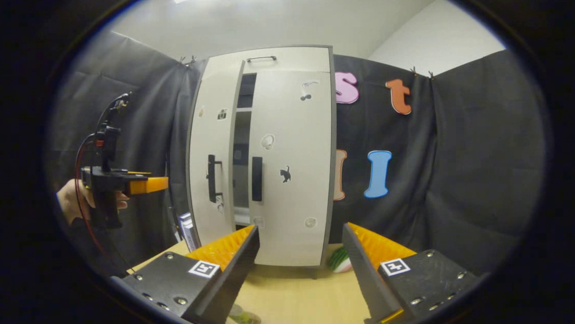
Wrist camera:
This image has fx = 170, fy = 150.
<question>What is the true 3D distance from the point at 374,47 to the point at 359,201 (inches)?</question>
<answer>About 91.2 inches.</answer>
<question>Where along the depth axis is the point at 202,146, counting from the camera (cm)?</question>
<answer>About 47.4 centimeters.</answer>
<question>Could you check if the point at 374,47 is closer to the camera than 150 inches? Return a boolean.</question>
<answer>True</answer>
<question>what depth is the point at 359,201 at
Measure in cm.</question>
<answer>About 85.9 centimeters.</answer>
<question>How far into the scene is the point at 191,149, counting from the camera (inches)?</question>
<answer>About 19.6 inches.</answer>
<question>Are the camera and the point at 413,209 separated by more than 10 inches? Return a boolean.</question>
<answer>True</answer>
